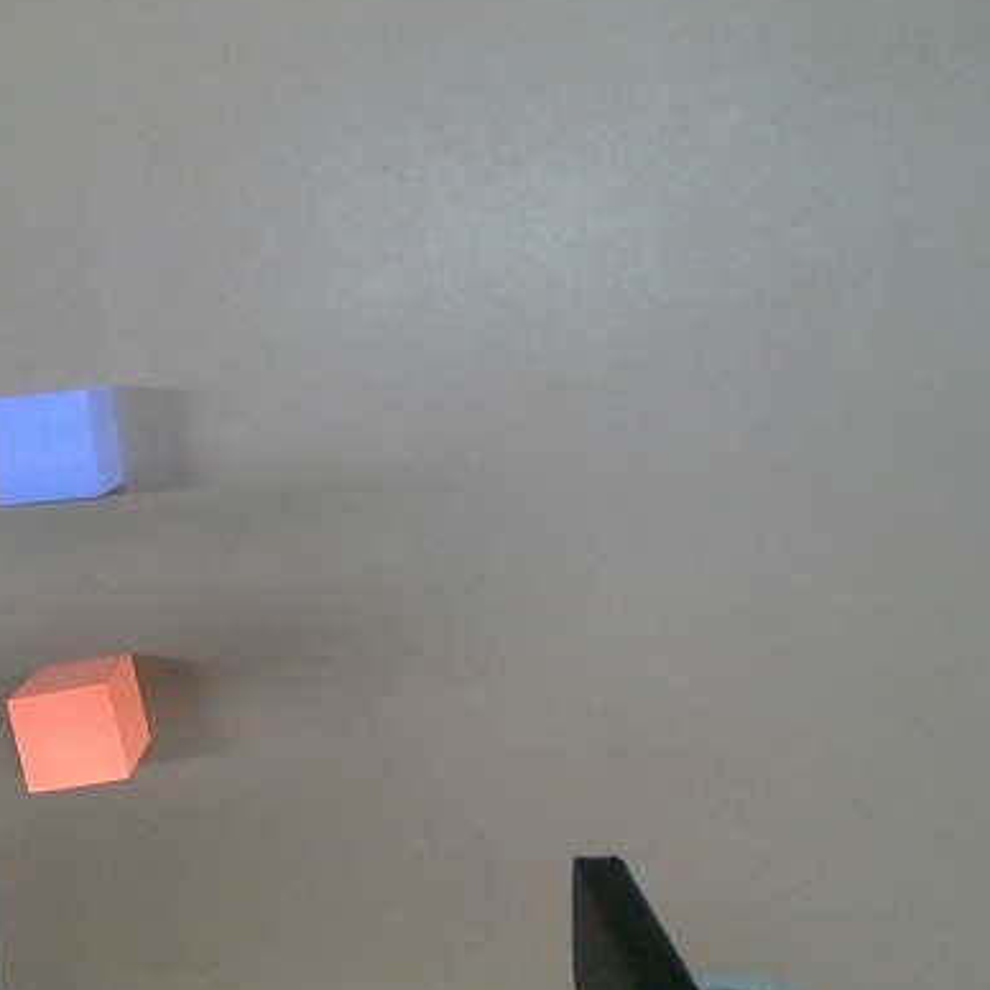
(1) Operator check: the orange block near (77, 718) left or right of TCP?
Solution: left
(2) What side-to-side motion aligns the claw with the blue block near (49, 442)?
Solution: left 15.0 cm
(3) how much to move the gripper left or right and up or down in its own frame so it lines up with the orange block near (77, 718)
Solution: left 14.4 cm and down 10.5 cm
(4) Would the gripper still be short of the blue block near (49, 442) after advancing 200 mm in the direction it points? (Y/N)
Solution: Y
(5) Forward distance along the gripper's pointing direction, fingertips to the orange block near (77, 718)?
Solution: about 40.5 cm
